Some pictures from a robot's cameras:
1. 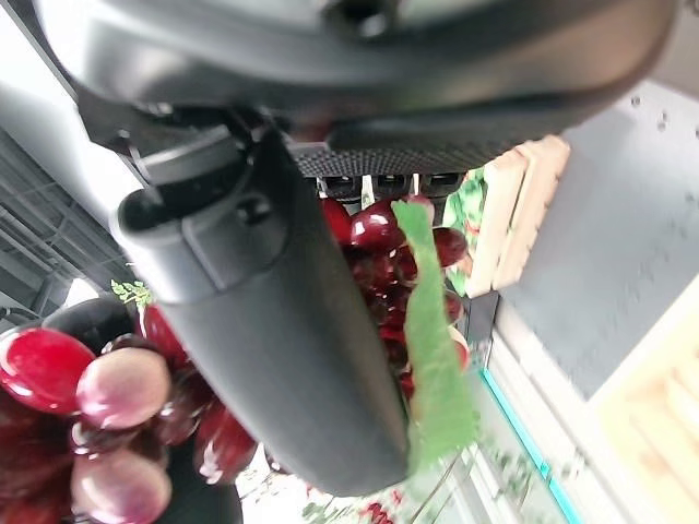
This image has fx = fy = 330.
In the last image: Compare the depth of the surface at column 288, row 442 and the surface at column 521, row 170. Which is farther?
the surface at column 521, row 170
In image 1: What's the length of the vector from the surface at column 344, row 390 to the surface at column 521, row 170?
22.8 inches
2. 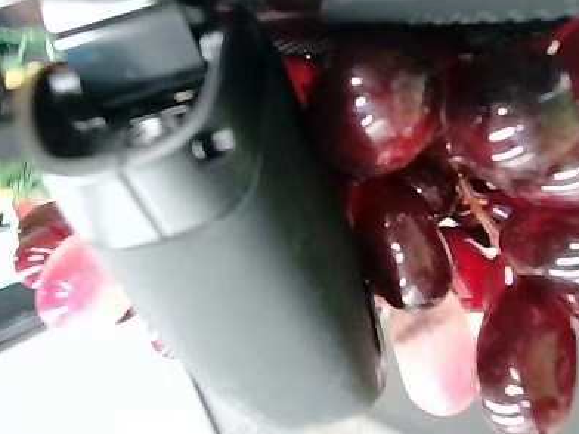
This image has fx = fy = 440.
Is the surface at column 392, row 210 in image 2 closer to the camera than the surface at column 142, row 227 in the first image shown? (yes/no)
no
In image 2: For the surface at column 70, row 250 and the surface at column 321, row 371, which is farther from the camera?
the surface at column 70, row 250
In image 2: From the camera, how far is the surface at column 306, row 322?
2.9 inches
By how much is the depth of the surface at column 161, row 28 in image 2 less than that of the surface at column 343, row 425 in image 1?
0.9 inches
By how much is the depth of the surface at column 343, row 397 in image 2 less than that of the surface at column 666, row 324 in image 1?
9.8 inches
